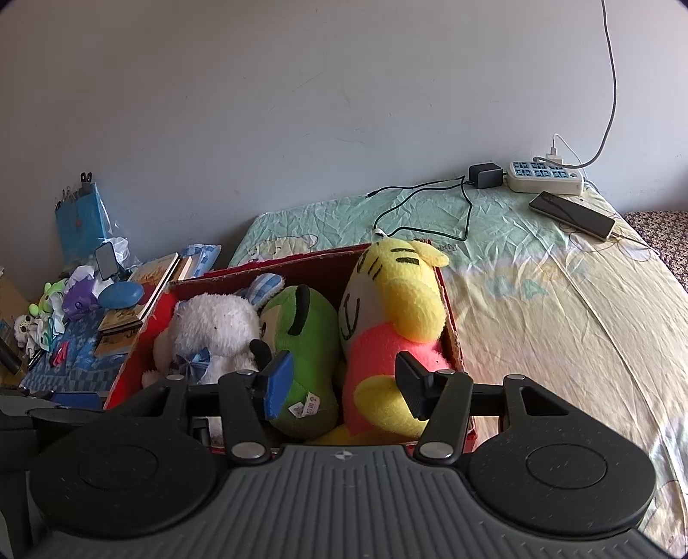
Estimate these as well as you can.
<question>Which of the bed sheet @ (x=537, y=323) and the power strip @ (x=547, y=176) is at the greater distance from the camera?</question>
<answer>power strip</answer>
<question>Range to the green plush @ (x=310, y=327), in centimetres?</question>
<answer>24.1</answer>
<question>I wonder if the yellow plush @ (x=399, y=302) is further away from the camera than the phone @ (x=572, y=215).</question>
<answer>no</answer>
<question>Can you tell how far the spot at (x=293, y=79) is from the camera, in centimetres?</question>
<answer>53.8</answer>
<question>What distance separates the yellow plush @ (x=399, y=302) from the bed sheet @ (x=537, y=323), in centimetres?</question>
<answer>24.2</answer>
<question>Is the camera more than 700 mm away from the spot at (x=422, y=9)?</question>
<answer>no</answer>
